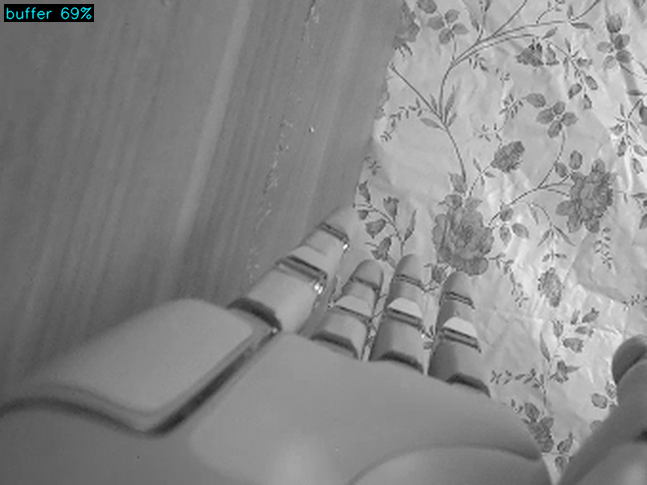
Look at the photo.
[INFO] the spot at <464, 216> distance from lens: 51 centimeters
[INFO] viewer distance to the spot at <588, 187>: 48 centimeters
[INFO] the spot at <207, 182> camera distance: 22 centimeters
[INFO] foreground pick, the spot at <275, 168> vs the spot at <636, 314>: the spot at <275, 168>
